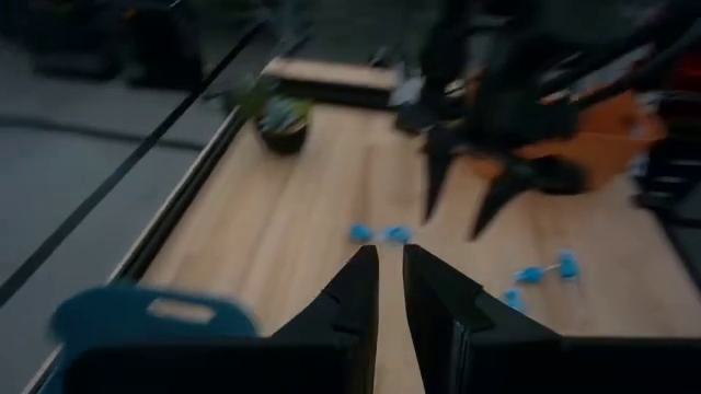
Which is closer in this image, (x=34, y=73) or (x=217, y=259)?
(x=217, y=259)

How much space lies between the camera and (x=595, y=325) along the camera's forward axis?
1.410 ft

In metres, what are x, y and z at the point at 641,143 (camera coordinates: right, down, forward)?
(0.422, -0.082, 0.513)

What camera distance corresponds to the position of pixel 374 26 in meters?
3.12

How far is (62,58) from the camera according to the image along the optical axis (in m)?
2.27

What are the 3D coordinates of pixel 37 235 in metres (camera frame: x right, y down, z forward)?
(-1.314, 0.150, 1.463)

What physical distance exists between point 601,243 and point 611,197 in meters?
0.12

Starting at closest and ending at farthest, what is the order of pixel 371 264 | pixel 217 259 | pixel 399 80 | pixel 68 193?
1. pixel 371 264
2. pixel 217 259
3. pixel 399 80
4. pixel 68 193

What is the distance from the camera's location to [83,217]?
5.057ft

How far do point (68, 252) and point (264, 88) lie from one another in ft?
4.47

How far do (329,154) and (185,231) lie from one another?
10.60 inches

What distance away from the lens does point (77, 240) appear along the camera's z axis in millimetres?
1457

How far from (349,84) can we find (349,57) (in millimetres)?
2058

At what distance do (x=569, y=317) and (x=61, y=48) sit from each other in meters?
2.98

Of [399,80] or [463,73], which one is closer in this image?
[463,73]

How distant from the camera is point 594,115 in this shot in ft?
2.12

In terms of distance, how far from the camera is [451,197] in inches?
22.61

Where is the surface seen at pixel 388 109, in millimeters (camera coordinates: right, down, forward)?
(75, -189, 744)

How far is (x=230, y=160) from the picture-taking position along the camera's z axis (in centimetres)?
61.9

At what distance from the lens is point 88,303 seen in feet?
1.00

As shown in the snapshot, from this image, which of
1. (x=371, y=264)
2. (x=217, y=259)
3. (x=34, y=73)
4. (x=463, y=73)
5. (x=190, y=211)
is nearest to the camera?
(x=371, y=264)

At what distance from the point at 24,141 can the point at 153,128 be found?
0.64m

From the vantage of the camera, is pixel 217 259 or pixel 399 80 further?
pixel 399 80
